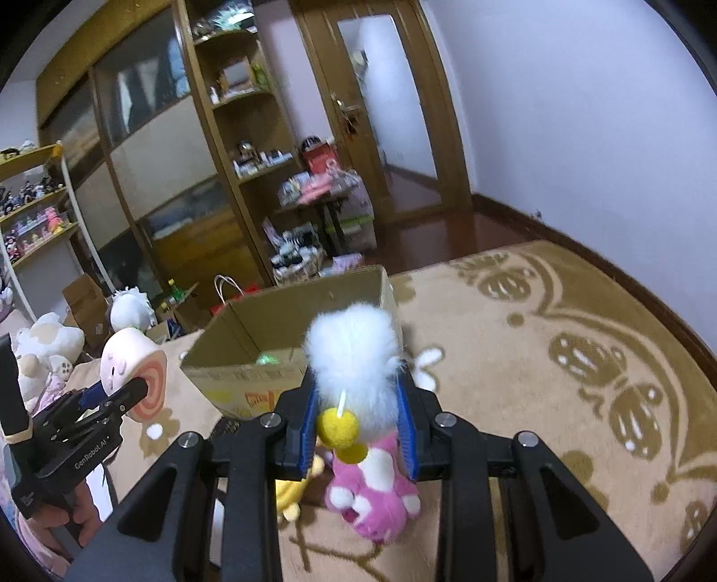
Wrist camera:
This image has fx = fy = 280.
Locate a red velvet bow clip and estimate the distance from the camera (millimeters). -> I can't spot any red velvet bow clip.
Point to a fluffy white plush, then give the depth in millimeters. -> (354, 358), 103 millimeters
